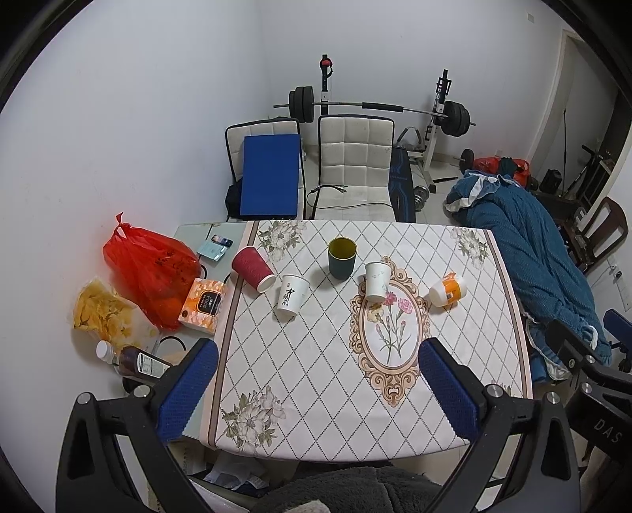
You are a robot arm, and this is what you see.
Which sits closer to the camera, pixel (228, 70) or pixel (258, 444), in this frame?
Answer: Pixel (258, 444)
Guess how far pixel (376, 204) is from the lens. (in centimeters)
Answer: Around 125.1cm
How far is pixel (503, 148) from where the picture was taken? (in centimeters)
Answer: Around 190.6cm
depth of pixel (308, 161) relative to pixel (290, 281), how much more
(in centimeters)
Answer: Around 162.6cm
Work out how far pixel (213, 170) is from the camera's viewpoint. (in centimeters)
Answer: Around 103.7cm
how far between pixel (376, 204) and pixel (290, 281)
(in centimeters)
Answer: Around 85.6cm
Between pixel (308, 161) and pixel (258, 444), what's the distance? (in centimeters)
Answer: Around 229.0cm
